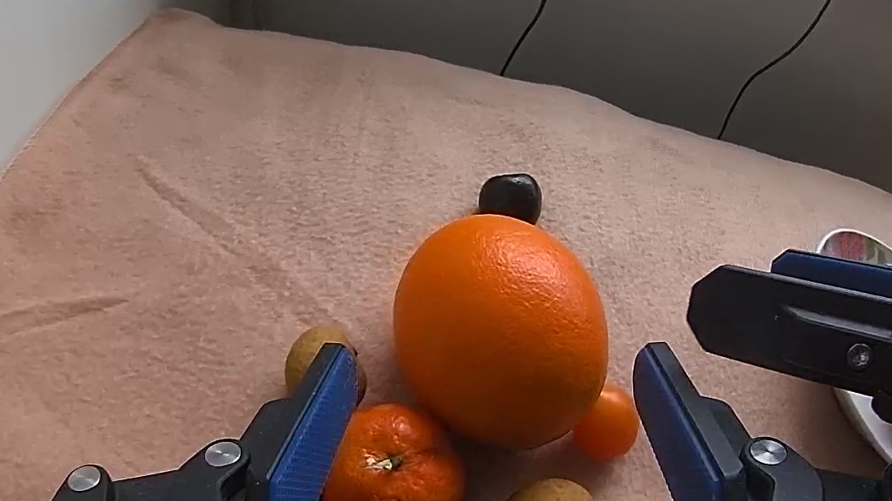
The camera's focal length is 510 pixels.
Edge to edge, the large orange at (498, 316) spans 7 centimetres.
Of the dark fruit at (512, 195) and the large orange at (498, 316), nearest the camera position is the large orange.
The direct distance between the pink towel at (225, 192) and the dark fruit at (512, 195) works out to 12 centimetres.
